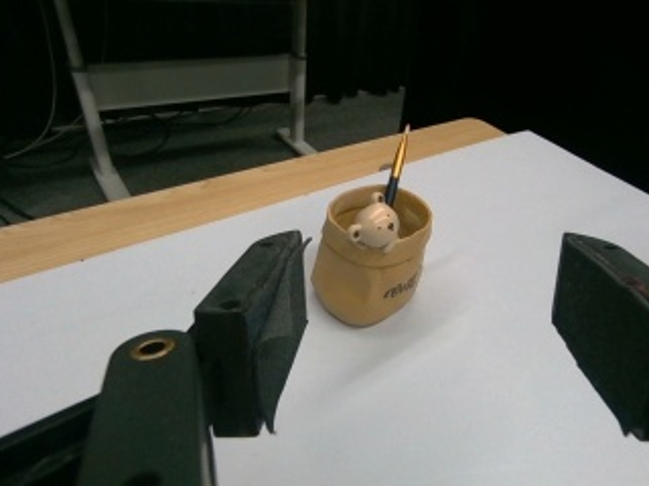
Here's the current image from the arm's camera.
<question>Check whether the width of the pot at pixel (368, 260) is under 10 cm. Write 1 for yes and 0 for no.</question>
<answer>1</answer>
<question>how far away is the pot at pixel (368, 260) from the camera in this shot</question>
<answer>0.288 m.</answer>
